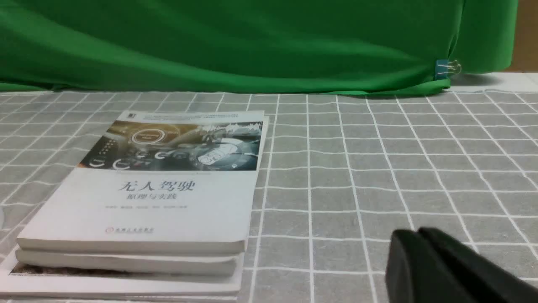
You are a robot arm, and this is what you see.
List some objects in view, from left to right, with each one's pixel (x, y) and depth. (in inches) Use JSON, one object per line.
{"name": "white book", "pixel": [17, 278], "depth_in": 12.4}
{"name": "white book", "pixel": [154, 183], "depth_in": 14.8}
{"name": "white book", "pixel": [225, 265], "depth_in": 12.1}
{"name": "green cloth", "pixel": [363, 46], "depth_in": 24.2}
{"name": "blue binder clip", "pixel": [444, 68], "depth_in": 24.4}
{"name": "green cloth", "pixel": [485, 44], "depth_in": 23.9}

